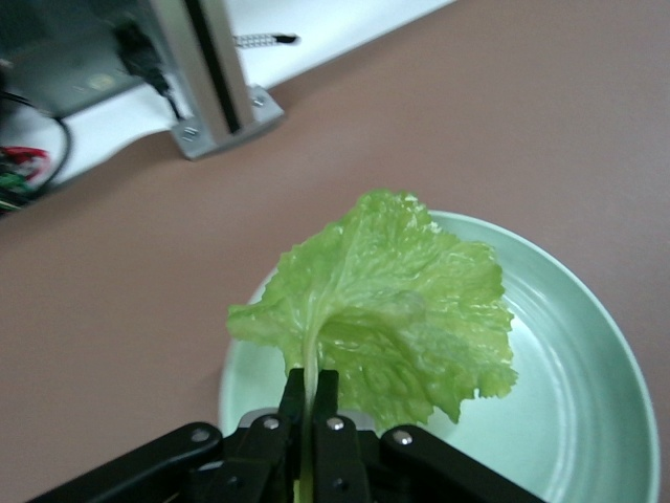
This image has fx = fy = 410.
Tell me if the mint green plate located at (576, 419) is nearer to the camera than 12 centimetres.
no
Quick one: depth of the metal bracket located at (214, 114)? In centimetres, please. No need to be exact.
Close to 28 centimetres.
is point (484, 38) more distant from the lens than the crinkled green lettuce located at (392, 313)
yes
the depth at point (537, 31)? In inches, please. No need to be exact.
It's 14 inches away.
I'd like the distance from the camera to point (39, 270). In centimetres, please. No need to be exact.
26 centimetres.
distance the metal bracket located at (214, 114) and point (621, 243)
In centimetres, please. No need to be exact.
Looks like 28 centimetres.
